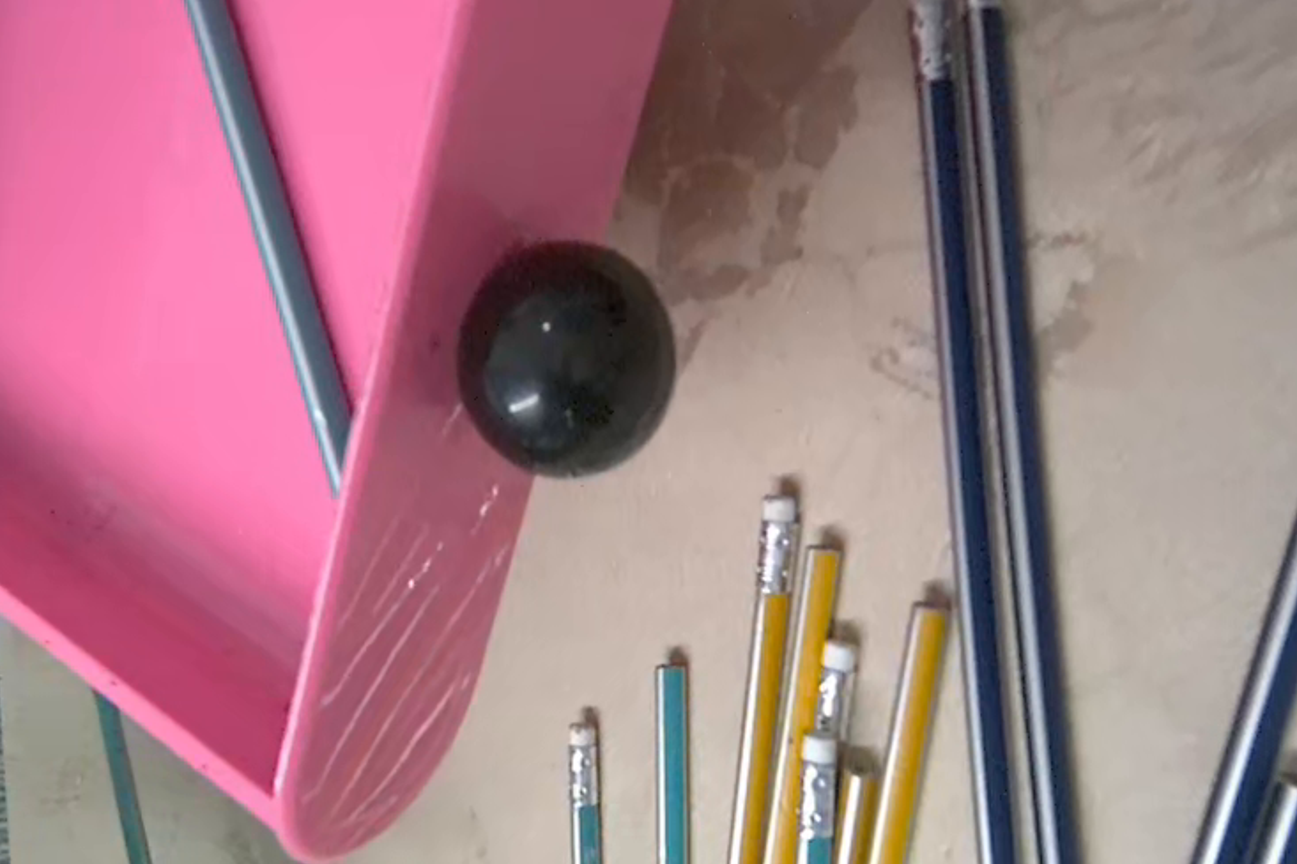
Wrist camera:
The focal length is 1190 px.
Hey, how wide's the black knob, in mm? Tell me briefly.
The black knob is approximately 30 millimetres in width.
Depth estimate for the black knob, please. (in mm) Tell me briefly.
The estimated depth of the black knob from the camera is 160 millimetres.
